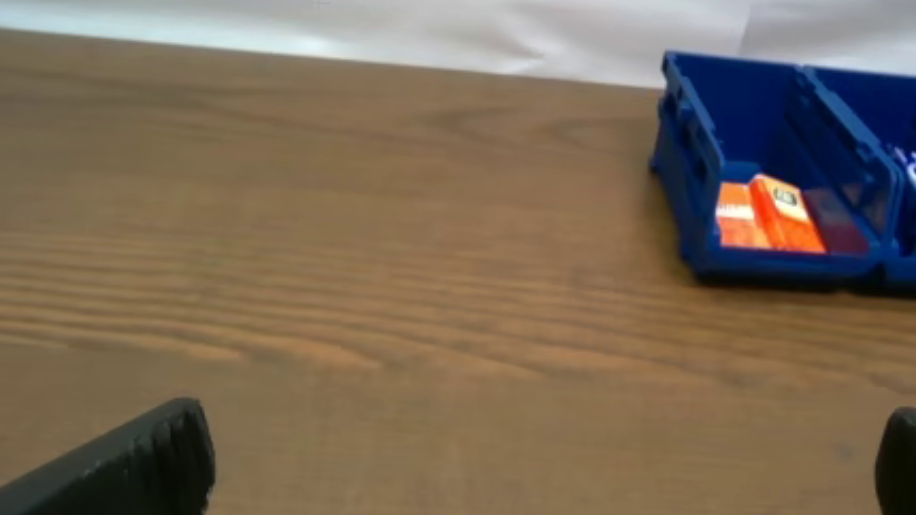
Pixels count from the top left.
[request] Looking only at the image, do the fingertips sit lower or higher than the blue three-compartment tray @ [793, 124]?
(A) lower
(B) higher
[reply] (A) lower
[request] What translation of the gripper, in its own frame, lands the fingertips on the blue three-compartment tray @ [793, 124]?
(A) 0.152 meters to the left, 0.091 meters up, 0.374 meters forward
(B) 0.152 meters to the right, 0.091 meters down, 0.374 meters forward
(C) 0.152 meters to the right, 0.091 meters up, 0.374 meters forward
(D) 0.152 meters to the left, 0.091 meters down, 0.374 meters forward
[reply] (B) 0.152 meters to the right, 0.091 meters down, 0.374 meters forward
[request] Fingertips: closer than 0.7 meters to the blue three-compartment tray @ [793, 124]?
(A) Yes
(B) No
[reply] (A) Yes
